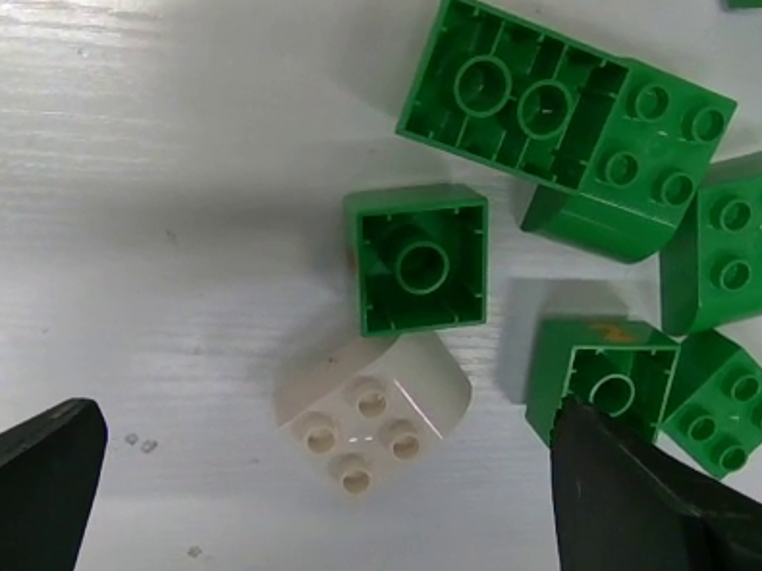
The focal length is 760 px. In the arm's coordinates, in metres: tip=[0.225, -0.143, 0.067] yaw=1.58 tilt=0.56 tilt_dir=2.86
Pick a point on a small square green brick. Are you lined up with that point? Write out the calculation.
Small square green brick: at (417, 261)
Going straight down, the gripper lands at: (272, 326)
Error right in the image ≈ 0.034 m
Error up in the image ≈ 0.022 m
Image right, in the arm's axes = (cos(yaw), sin(yaw)) = (cos(1.58), sin(1.58)) = (-0.009, 1.000)
Image up, in the arm's axes = (-sin(yaw), cos(yaw)) = (-1.000, -0.009)
Move = error right × image right + error up × image up = 0.034 × (-0.009, 1.000) + 0.022 × (-1.000, -0.009) = (-0.022, 0.034) m
New position = tip + move = (0.225, -0.143) + (-0.022, 0.034) = (0.203, -0.109) m
Distance to move = √((-0.022)² + 0.034²) = 0.040 m
Lined up (within 0.02 m)? 0.040 ≥ 0.02, so no
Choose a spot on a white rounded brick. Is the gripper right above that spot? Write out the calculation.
White rounded brick: at (371, 413)
Going straight down, the gripper lands at: (272, 326)
Error right in the image ≈ 0.023 m
Error up in the image ≈ -0.017 m
Image right, in the arm's axes = (cos(yaw), sin(yaw)) = (cos(1.58), sin(1.58)) = (-0.009, 1.000)
Image up, in the arm's axes = (-sin(yaw), cos(yaw)) = (-1.000, -0.009)
Move = error right × image right + error up × image up = 0.023 × (-0.009, 1.000) + (-0.017) × (-1.000, -0.009) = (0.017, 0.023) m
New position = tip + move = (0.225, -0.143) + (0.017, 0.023) = (0.242, -0.120) m
Distance to move = √(0.017² + 0.023²) = 0.029 m
Lined up (within 0.02 m)? 0.029 ≥ 0.02, so no
